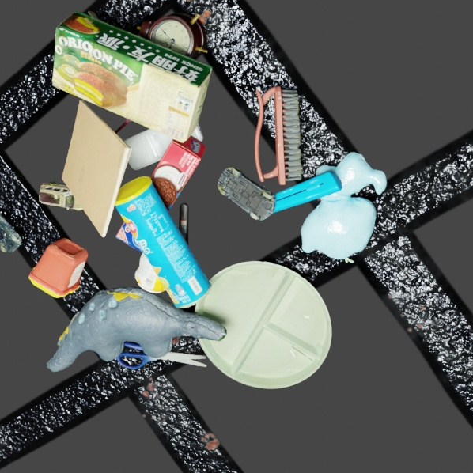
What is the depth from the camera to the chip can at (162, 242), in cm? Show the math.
Edge pixels: (121, 186), (189, 307)
Physical size across the line of sight ~ 21.8 cm
Size in pixels = sqrt((189 - 121)**2 + (307 - 186)**2) = 139 px
Focal length ~ 730 px
Distance = focal length * physical size / size in pixels = 730 * 21.8 / 139 = 114.5 cm
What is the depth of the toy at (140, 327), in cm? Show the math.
Edge pixels: (56, 348), (225, 329)
Physical size across the line of sight ~ 29.5 cm
Size in pixels = sqrt((225 - 56)**2 + (348 - 329)**2) = 170 px
Distance = focal length * physical size / size in pixels = 730 * 29.5 / 170 = 126.7 cm
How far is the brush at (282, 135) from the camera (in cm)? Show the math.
Edge pixels: (276, 86), (280, 185)
Physical size across the line of sight ~ 15.0 cm
Size in pixels = sqrt((280 - 276)**2 + (185 - 86)**2) = 99 px
Distance = focal length * physical size / size in pixels = 730 * 15.0 / 99 = 110.6 cm
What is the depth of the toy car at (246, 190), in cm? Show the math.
Edge pixels: (221, 174), (272, 214)
Physical size across the line of sight ~ 10.3 cm
Size in pixels = sqrt((272 - 221)**2 + (214 - 174)**2) = 65 px
Distance = focal length * physical size / size in pixels = 730 * 10.3 / 65 = 115.7 cm
